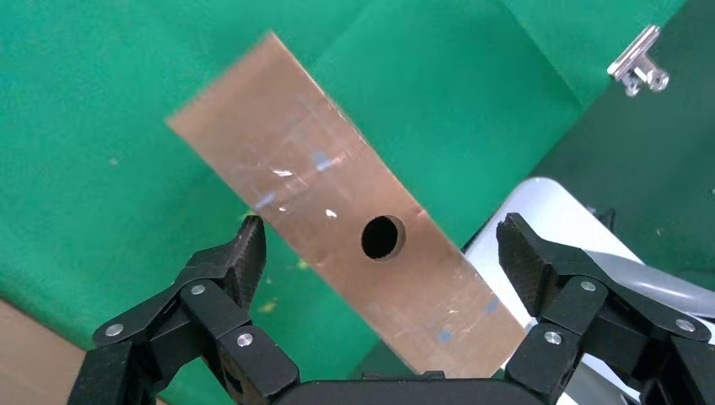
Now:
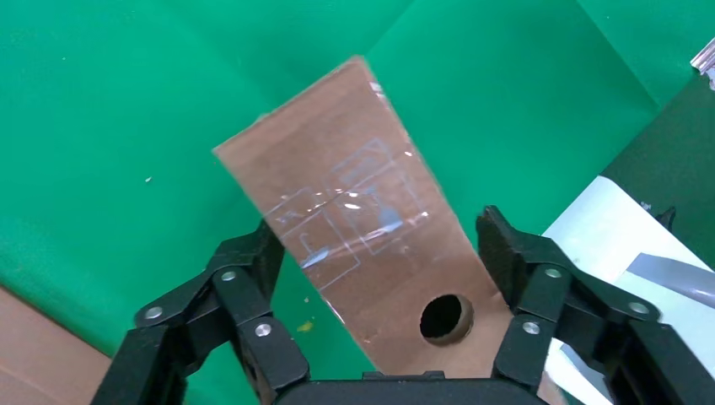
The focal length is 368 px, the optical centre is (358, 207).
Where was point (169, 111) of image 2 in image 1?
[137, 99]
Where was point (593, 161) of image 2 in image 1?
[530, 153]
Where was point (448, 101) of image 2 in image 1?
[399, 96]
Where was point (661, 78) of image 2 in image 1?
[584, 82]
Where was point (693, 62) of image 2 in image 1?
[609, 70]
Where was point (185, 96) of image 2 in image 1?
[154, 85]
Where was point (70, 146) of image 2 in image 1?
[35, 130]
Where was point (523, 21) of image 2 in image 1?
[464, 27]
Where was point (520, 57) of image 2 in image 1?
[463, 59]
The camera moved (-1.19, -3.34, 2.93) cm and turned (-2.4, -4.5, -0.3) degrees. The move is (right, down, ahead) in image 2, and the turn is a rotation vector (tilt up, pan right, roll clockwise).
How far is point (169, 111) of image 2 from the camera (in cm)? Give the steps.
In image 1: (137, 99)
Lens distortion: small
Corrected for the turn = (137, 99) rotated by (2.4, 4.5, 0.3) degrees = (173, 86)
Shift in y = 86 - 111 = -25 px
Pixels from centre = 86 - 207 = -121 px
Depth = (focal length · move down - pixels from centre · move ahead) / shift = (368 · (-3.34) - (-121) · 2.93) / (-25) = (-1229.12 - (-354.53)) / (-25) = -874.59 / (-25) = 35.0 cm
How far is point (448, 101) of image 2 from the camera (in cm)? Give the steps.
In image 1: (399, 96)
Lens distortion: small
Corrected for the turn = (399, 96) rotated by (2.4, 4.5, 0.3) degrees = (430, 78)
Shift in y = 78 - 101 = -23 px
Pixels from centre = 78 - 207 = -129 px
Depth = (focal length · move down - pixels from centre · move ahead) / shift = (368 · (-3.34) - (-129) · 2.93) / (-23) = (-1229.12 - (-377.97)) / (-23) = -851.15 / (-23) = 37.0 cm
